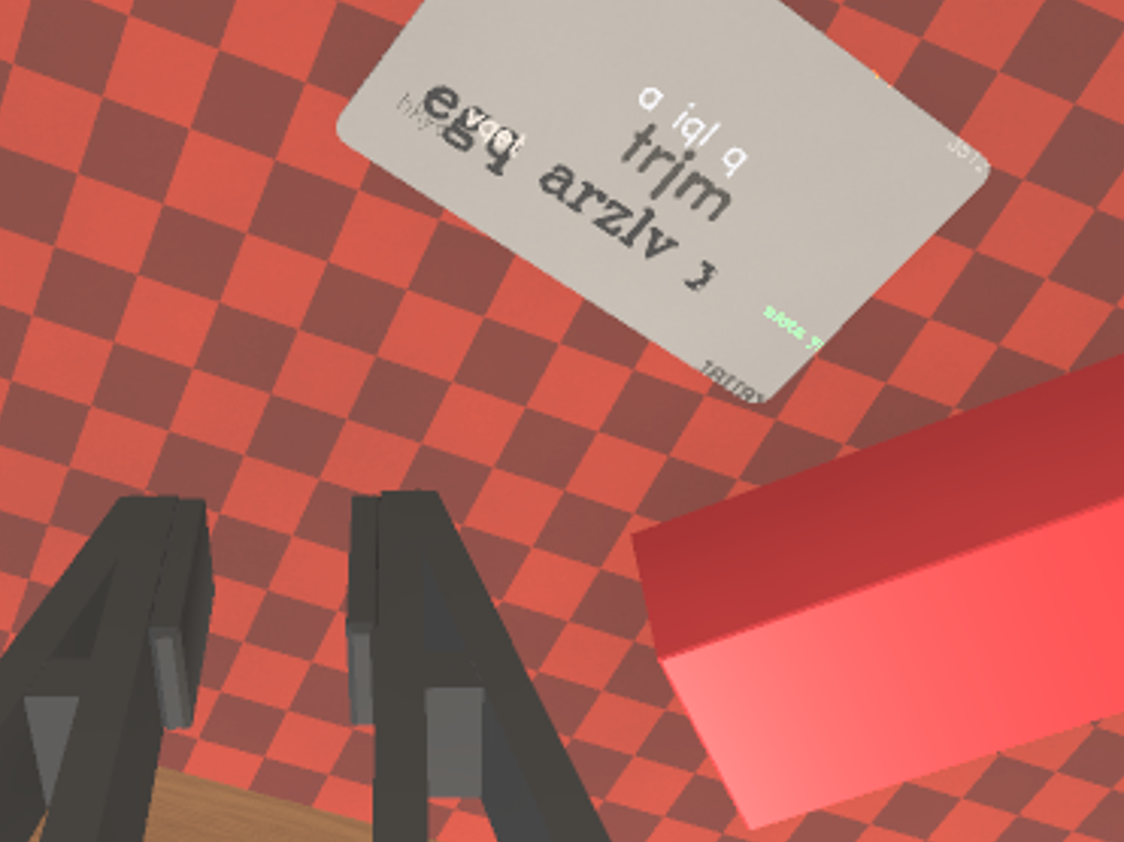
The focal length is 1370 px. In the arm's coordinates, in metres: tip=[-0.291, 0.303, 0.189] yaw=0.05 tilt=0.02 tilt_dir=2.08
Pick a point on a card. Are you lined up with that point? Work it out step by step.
Card: at (655, 128)
Going straight down, the gripper lands at: (344, 52)
Error right in the image: about 0.046 m
Error up in the image: about -0.011 m
Image right, in the arm's axes = (cos(yaw), sin(yaw)) = (cos(0.05), sin(0.05)) = (0.999, 0.050)
Image up, in the arm's axes = (-sin(yaw), cos(yaw)) = (-0.050, 0.999)
Move = error right * image right + error up * image up = 0.046 * (0.999, 0.050) + (-0.011) * (-0.050, 0.999) = (0.047, -0.009) m
Target = tip + move = (-0.291, 0.303) + (0.047, -0.009) = (-0.244, 0.294) m
Distance to move = sqrt(0.047^2 + (-0.009)^2) = 0.048 m
Lined up (within 0.02 m)? 0.048 >= 0.02, so no
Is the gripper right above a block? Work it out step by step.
Block: at (955, 592)
Going straight down, the gripper lands at: (344, 52)
Error right in the image: about 0.092 m
Error up in the image: about -0.076 m
Image right, in the arm's axes = (cos(yaw), sin(yaw)) = (cos(0.05), sin(0.05)) = (0.999, 0.050)
Image up, in the arm's axes = (-sin(yaw), cos(yaw)) = (-0.050, 0.999)
Move = error right * image right + error up * image up = 0.092 * (0.999, 0.050) + (-0.076) * (-0.050, 0.999) = (0.096, -0.071) m
Target = tip + move = (-0.291, 0.303) + (0.096, -0.071) = (-0.195, 0.232) m
Distance to move = sqrt(0.096^2 + (-0.071)^2) = 0.119 m
Lined up (within 0.02 m)? 0.119 >= 0.02, so no
